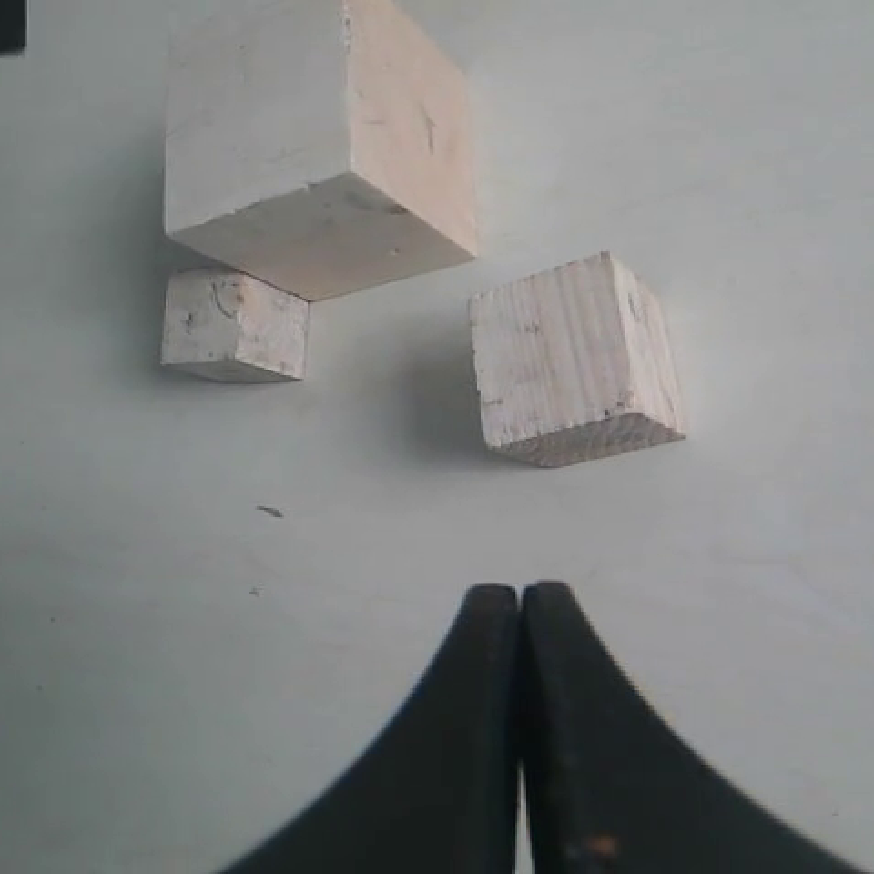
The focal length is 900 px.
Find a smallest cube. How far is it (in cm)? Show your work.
Pixel: (233, 328)
Edge pixels: (164, 320), (305, 332)
Span in the image = sqrt((305 - 164)^2 + (332 - 320)^2) = 142 px
Real span: about 5.5 cm
Depth = focal length * real span / span in the image = 900 * 5.5 / 142 = 34.9 cm
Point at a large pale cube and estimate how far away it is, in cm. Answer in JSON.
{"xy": [574, 363], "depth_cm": 26.4}
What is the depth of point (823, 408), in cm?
27.7
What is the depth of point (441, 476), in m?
0.334
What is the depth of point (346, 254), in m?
0.336
